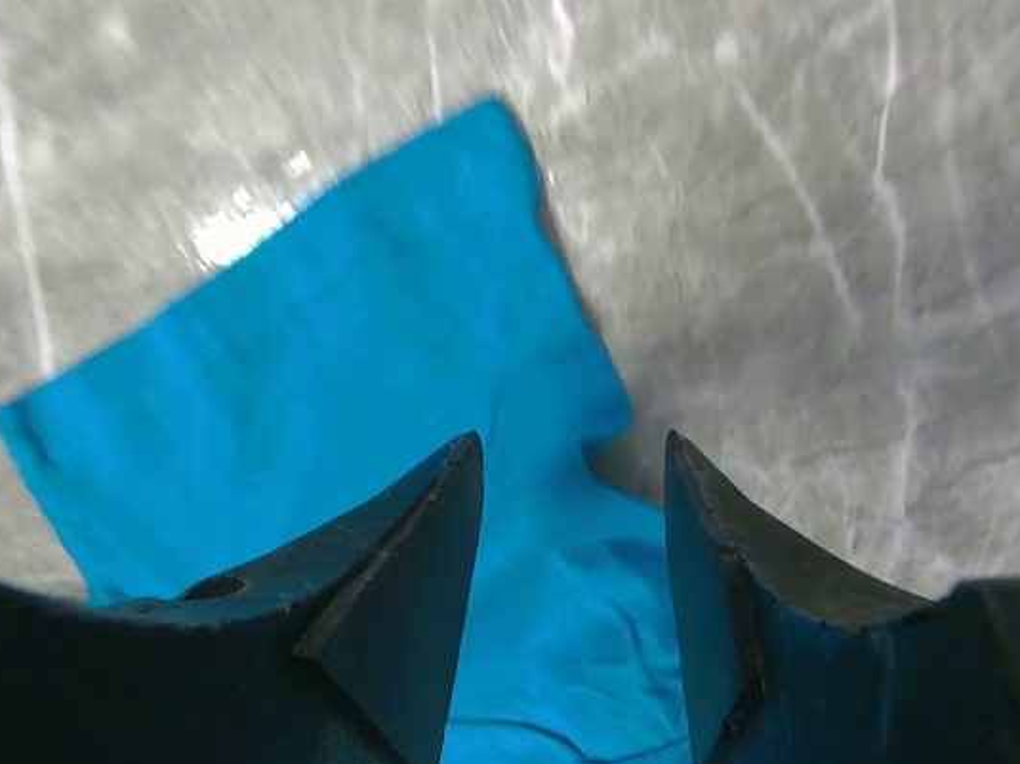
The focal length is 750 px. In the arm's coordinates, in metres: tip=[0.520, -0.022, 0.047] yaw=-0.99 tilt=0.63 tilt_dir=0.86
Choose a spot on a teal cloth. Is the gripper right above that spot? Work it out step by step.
Teal cloth: at (410, 317)
Spot straight below the gripper: (600, 405)
Error right in the picture ≈ -0.046 m
Error up in the picture ≈ 0.019 m
Picture right, in the arm's axes = (cos(yaw), sin(yaw)) = (cos(-0.99), sin(-0.99)) = (0.549, -0.836)
Picture up, in the arm's axes = (-sin(yaw), cos(yaw)) = (0.836, 0.549)
Move = error right × picture right + error up × picture up = -0.046 × (0.549, -0.836) + 0.019 × (0.836, 0.549) = (-0.009, 0.049) m
Target = tip + move = (0.520, -0.022) + (-0.009, 0.049) = (0.511, 0.027) m
Distance to move = √((-0.009)² + 0.049²) = 0.050 m
Lined up (within 0.02 m)? 0.050 ≥ 0.02, so no
